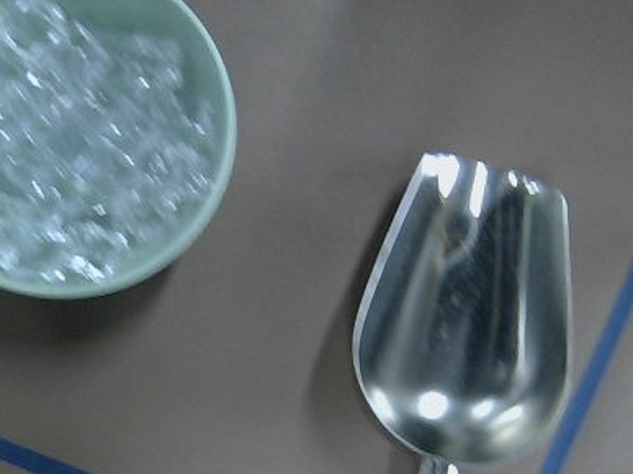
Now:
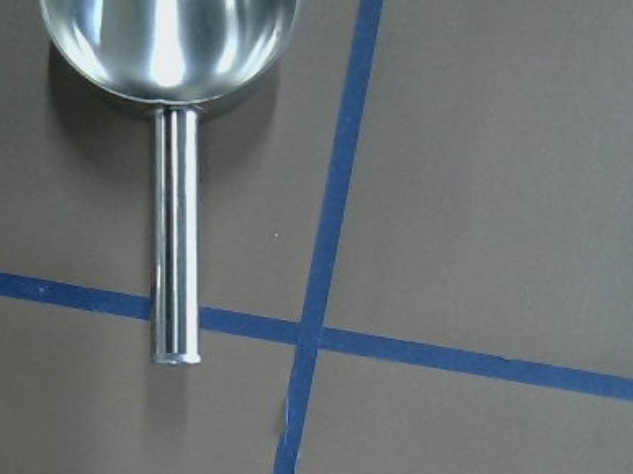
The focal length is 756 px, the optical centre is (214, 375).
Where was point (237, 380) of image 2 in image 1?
out of view
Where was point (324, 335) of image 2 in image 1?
out of view
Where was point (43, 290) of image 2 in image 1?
out of view
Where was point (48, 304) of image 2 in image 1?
out of view
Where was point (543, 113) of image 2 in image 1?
out of view
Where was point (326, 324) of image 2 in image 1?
out of view
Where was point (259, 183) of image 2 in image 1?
out of view
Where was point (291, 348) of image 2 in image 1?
out of view
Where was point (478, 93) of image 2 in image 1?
out of view
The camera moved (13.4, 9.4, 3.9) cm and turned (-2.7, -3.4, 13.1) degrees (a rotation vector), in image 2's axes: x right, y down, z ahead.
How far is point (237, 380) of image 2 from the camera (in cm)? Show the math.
Match in image 1: out of view, so can't triangulate
Depth ≈ 33.4 cm
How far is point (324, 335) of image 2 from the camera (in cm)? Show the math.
Match in image 1: out of view, so can't triangulate
Depth ≈ 33.4 cm
